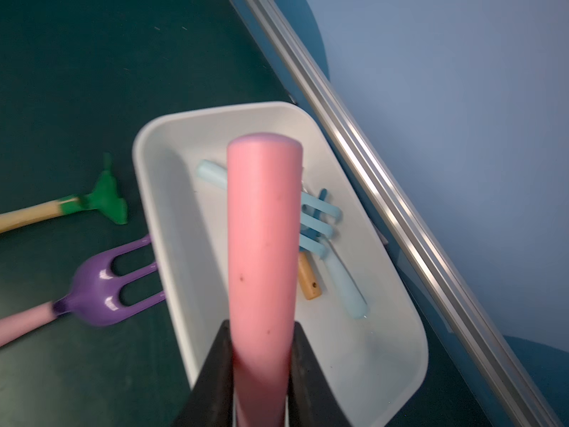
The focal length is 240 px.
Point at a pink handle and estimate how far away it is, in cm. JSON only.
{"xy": [263, 156], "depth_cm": 6.8}
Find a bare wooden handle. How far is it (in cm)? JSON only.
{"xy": [38, 212], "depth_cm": 25.8}
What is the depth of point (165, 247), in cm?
22.8
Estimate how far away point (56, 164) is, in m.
0.301
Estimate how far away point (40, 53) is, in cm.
35.6
